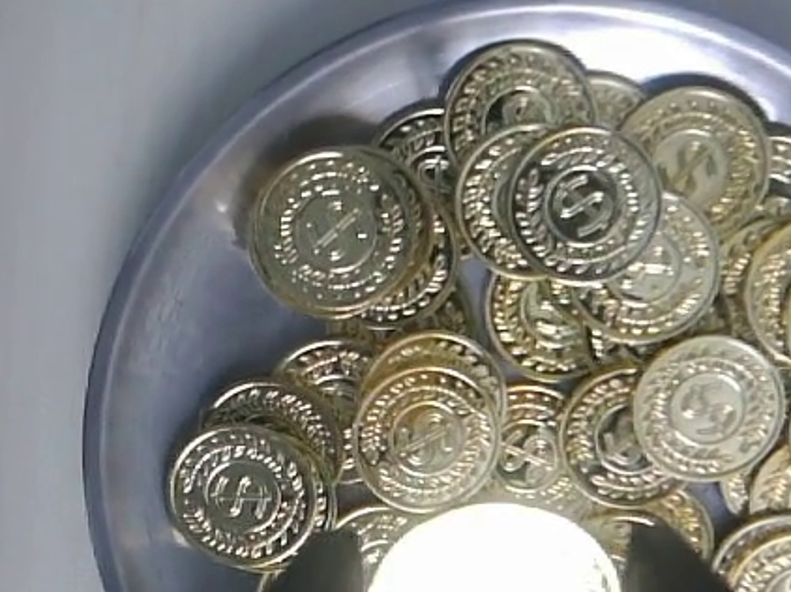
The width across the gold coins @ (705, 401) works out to 0.03 m.
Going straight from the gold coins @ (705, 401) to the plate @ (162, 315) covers 0.12 m.
